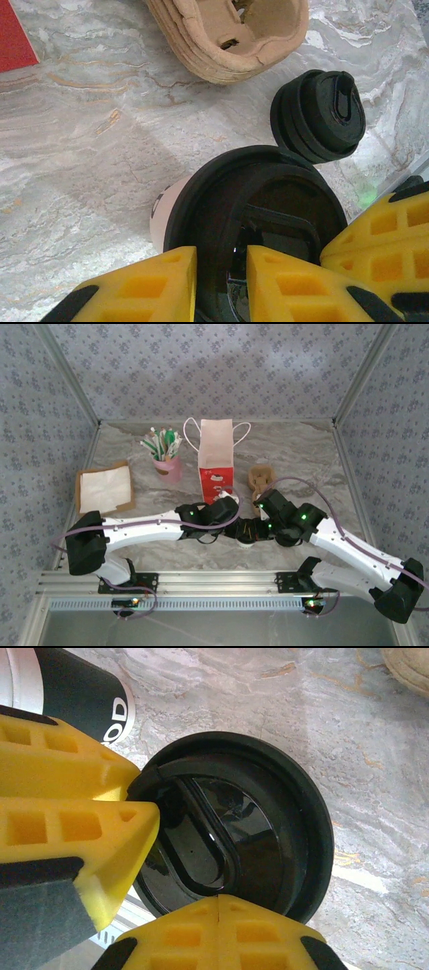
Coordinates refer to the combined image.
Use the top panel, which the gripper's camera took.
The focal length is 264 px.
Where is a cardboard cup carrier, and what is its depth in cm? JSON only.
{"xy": [228, 34], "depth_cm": 21.0}
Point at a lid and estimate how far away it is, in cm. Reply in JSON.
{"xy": [268, 201], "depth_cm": 10.5}
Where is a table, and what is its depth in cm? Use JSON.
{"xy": [80, 134], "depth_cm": 18.5}
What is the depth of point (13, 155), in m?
0.17
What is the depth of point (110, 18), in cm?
20.0
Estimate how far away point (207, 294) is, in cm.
9.0
